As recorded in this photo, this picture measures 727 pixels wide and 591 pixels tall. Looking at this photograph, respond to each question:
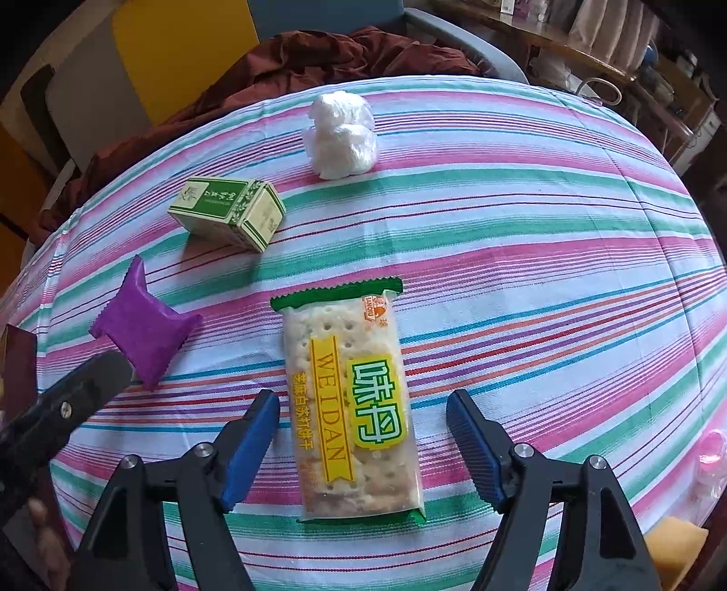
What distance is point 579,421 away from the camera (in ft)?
0.348

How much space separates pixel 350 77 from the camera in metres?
0.304

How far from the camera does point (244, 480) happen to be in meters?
0.071

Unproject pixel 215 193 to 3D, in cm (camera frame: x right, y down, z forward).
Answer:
(-8.5, -7.2, 13.5)

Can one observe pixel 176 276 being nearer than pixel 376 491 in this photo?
No

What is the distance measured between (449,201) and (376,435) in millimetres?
134

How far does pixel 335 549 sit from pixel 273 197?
0.186m

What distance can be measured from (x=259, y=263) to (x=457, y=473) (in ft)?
0.493

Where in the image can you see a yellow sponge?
(677, 549)

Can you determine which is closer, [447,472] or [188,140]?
[447,472]

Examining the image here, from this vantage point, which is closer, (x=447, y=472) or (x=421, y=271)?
(x=447, y=472)

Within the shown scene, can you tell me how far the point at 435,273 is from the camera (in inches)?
5.45

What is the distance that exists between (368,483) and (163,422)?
0.406ft

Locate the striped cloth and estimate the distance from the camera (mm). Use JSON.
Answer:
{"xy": [545, 272], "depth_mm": 133}

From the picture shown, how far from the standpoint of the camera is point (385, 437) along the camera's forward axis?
0.100 m

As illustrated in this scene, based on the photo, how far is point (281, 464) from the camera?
11.6 centimetres

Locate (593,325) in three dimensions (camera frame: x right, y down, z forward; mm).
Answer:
(134, 5, 120)

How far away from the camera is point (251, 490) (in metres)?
0.112

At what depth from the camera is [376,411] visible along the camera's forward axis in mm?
104

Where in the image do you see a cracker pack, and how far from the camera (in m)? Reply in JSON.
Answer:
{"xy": [352, 409], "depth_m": 0.105}
